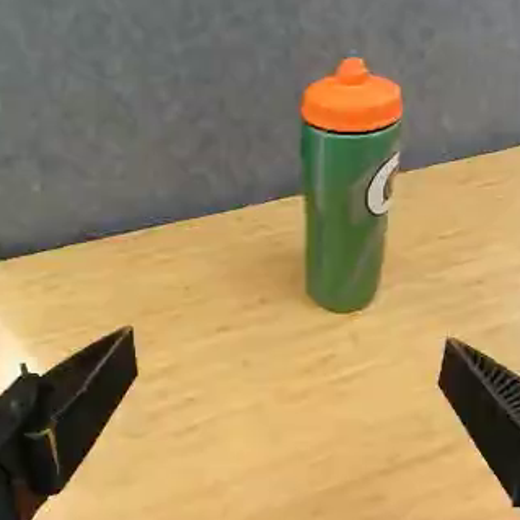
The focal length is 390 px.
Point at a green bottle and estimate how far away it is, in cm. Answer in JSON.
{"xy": [349, 194], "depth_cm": 28.6}
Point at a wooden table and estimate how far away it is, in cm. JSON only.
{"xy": [207, 501], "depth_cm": 26.3}
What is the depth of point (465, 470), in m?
0.270
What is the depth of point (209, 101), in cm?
45.4
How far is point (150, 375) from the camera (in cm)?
33.8
